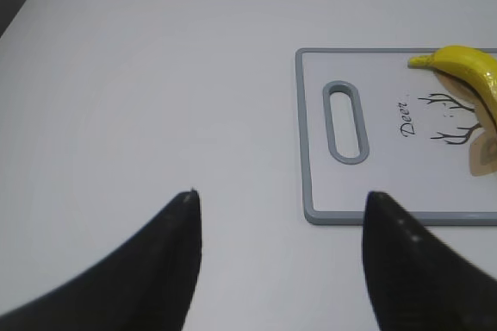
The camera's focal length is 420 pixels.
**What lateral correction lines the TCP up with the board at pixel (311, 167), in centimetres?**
right 3.1

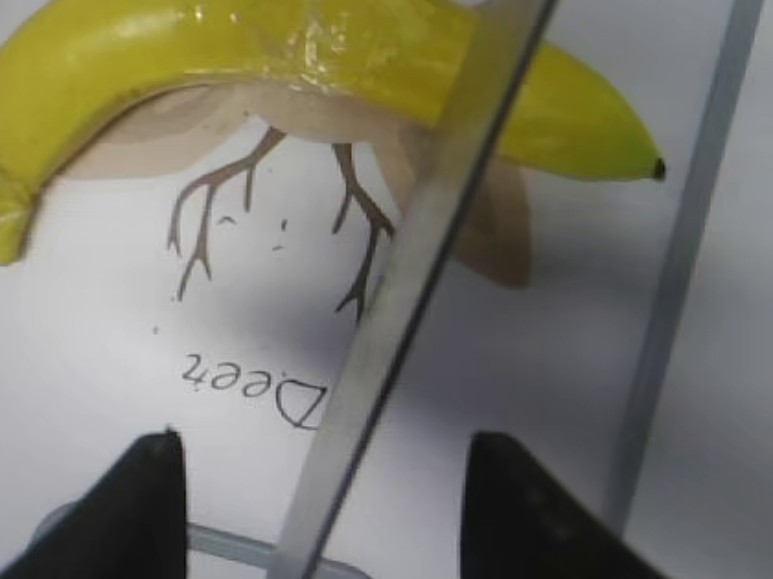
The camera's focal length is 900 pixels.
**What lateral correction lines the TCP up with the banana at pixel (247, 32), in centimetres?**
left 1.7

